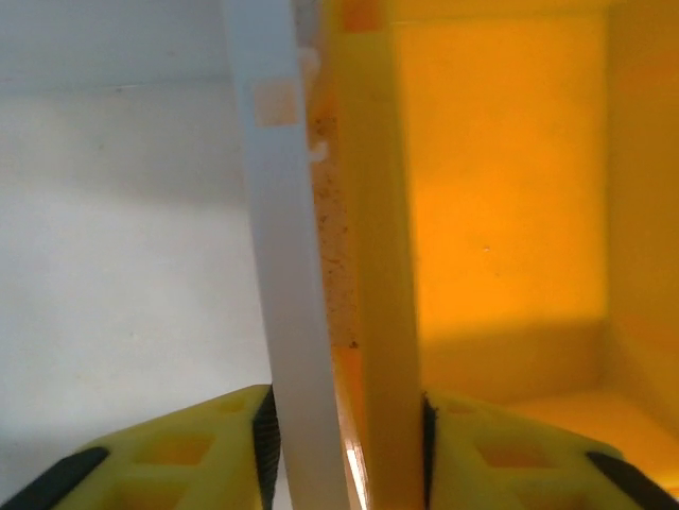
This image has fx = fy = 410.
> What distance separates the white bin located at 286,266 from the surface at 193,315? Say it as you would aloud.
three inches
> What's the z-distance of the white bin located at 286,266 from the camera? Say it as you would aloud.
three inches
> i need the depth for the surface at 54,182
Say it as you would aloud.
five inches
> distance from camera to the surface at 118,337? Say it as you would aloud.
six inches
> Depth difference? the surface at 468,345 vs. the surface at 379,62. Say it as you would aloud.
three inches
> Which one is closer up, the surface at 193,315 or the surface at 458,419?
the surface at 458,419
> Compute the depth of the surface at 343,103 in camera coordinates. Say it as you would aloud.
three inches
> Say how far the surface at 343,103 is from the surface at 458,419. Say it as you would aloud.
two inches
